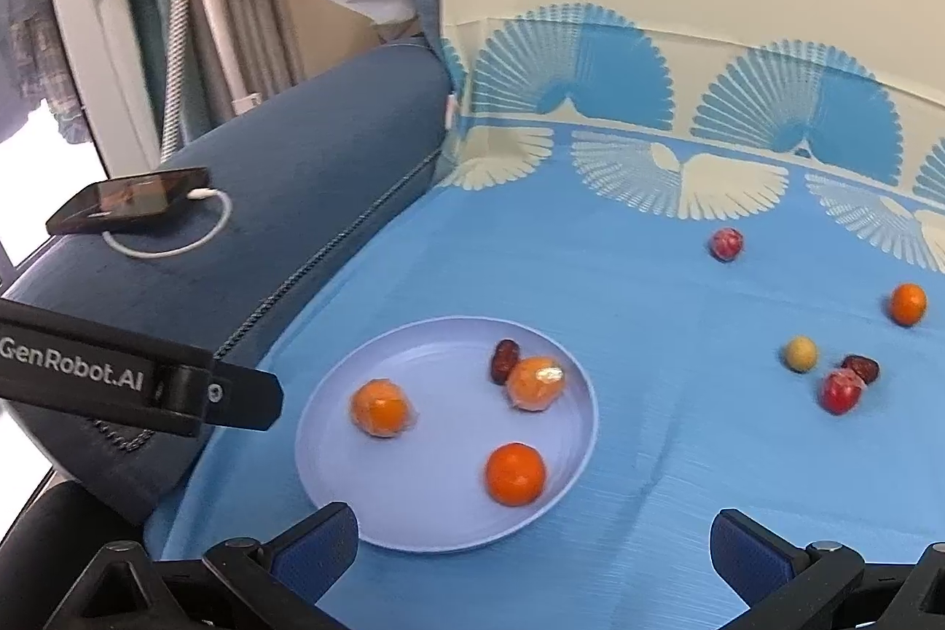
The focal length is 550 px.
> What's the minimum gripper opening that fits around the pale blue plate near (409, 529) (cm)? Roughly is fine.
19 cm.
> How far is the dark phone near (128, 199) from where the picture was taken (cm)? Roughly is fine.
32 cm.
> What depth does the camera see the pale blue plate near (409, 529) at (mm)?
306 mm.
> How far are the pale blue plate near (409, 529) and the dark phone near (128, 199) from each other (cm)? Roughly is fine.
34 cm.
